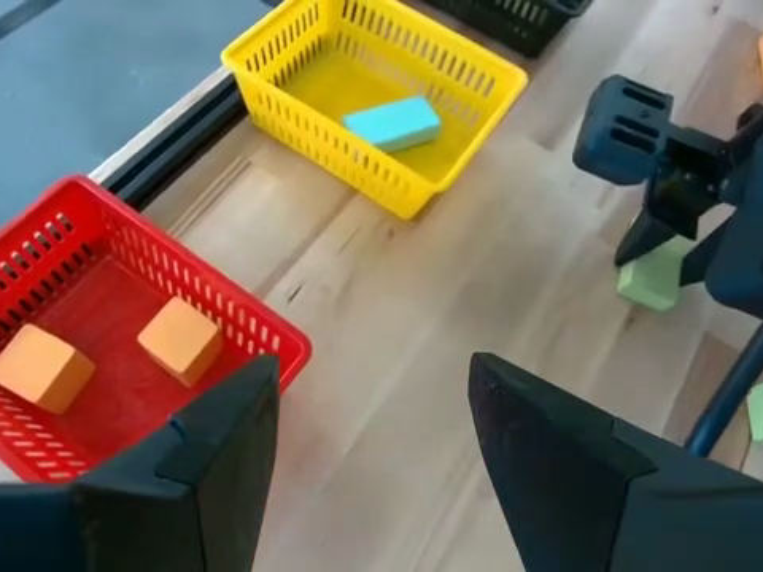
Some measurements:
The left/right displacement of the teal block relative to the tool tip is 1 inch right.
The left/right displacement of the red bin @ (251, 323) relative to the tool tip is 2 inches left.
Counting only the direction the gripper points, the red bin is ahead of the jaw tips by 5 inches.
